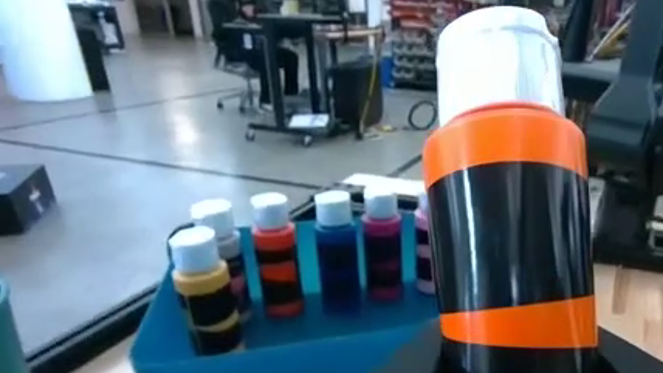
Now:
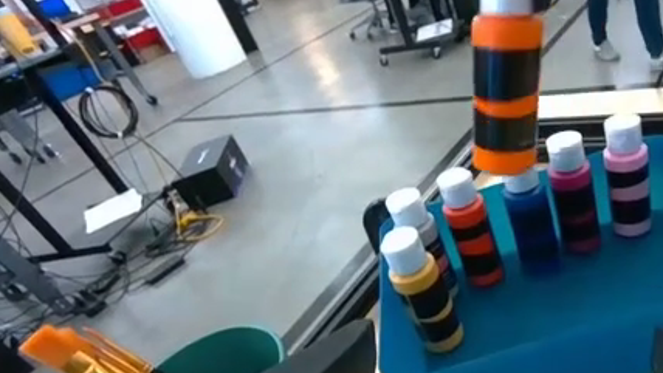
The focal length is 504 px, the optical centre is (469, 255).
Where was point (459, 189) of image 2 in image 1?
[271, 211]
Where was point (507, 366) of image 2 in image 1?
[271, 365]
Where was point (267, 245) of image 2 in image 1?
[50, 293]
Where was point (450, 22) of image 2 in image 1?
[326, 117]
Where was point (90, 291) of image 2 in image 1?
out of view
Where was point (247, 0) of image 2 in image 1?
[111, 41]
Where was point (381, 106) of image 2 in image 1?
[237, 176]
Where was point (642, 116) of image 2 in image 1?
hidden
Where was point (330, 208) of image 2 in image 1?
[146, 266]
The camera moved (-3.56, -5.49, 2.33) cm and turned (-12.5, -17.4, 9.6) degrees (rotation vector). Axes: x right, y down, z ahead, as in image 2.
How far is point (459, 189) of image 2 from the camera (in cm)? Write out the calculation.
Same point in image 1: (271, 211)
Lens distortion: small
Without the rotation = (271, 211) rotated by (12.5, 17.4, -9.6) degrees = (416, 124)
Disparity in y = 124 - 189 = -65 px
Pixels from centre = 124 - 255 = -131 px
Depth = (focal length * move down - pixels from centre * move ahead) / disparity = (504 * (-5.49) - (-131) * 2.33) / (-65) = (-2766.96 - (-305.23)) / (-65) = -2461.73 / (-65) = 37.9 cm
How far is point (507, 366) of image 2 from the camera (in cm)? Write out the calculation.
Same point in image 1: (271, 365)
Lens distortion: small
Without the rotation = (271, 365) rotated by (12.5, 17.4, -9.6) degrees = (446, 266)
Disparity in y = 266 - 366 = -100 px
Pixels from centre = 266 - 255 = 11 px
Depth = (focal length * move down - pixels from centre * move ahead) / disparity = (504 * (-5.49) - 11 * 2.33) / (-100) = (-2766.96 - 25.63) / (-100) = -2792.59 / (-100) = 27.9 cm
